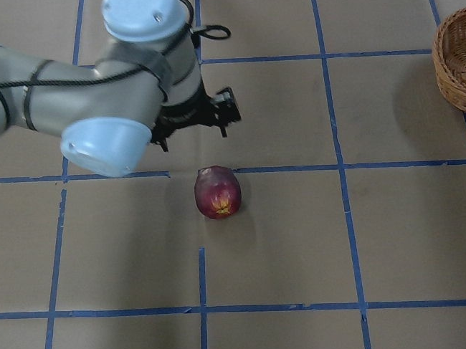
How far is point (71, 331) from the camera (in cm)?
78.1
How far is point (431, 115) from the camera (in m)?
0.905
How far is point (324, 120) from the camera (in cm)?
91.1
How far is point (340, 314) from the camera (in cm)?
76.9
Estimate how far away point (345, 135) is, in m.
0.901
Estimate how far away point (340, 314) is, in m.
0.770
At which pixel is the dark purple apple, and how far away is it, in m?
(218, 193), 0.790 m
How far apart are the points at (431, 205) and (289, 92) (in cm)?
31.7
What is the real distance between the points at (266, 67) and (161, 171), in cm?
29.2
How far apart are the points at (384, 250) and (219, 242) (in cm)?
26.7
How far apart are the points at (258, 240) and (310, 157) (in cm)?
18.1
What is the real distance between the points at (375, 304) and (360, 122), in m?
0.326
